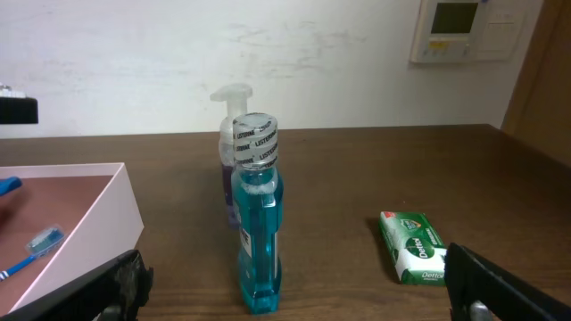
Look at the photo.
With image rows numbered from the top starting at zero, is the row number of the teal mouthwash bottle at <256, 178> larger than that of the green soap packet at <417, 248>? No
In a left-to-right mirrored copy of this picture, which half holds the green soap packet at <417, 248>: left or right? Left
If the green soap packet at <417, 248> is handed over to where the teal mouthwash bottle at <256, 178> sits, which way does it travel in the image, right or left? Left
